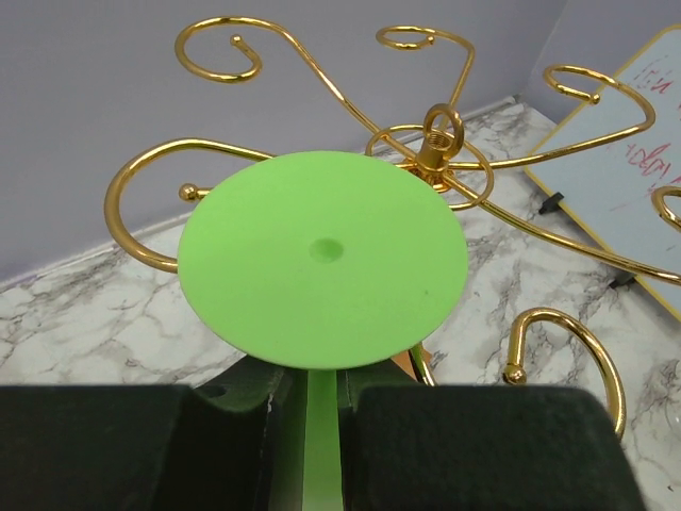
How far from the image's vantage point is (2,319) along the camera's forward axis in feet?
1.44

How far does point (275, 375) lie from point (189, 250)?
4.1 centimetres

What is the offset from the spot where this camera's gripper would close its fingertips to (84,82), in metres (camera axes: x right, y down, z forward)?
(-0.229, -0.181, 0.226)

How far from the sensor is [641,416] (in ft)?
1.54

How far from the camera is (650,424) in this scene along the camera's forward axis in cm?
46.6

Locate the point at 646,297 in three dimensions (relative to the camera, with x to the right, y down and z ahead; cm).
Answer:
(42.7, 5.2, 58.2)

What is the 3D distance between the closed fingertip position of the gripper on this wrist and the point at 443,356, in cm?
36.7

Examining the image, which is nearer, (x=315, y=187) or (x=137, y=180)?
(x=315, y=187)

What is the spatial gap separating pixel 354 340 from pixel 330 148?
23.55 inches

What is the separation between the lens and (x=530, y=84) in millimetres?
879

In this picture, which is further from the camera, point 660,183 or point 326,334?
point 660,183

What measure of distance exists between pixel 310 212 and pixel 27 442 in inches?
3.40

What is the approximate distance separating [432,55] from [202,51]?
371 mm

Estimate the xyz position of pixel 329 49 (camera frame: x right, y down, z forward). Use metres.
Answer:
(-0.018, -0.261, 0.513)

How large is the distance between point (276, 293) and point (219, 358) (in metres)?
0.38

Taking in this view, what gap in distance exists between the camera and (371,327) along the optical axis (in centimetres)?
9.0

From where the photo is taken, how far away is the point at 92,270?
48.9 cm

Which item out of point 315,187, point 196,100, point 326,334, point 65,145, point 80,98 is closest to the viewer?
point 326,334

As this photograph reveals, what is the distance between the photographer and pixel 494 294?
548 mm

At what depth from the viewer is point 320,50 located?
1.656 ft

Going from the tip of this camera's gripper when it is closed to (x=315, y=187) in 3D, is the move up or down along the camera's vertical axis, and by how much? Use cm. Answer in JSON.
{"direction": "up", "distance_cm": 3.9}

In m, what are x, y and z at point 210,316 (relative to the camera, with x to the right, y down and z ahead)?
(-0.030, 0.012, 0.092)

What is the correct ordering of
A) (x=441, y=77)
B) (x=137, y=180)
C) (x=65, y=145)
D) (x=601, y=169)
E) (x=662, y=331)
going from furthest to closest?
(x=441, y=77)
(x=601, y=169)
(x=662, y=331)
(x=137, y=180)
(x=65, y=145)

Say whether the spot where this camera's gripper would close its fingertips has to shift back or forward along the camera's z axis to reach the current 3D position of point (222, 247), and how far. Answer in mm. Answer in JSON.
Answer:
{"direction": "back", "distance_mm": 45}

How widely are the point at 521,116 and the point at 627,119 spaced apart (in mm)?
252

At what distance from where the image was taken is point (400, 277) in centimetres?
9.9

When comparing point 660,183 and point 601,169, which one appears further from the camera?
point 601,169
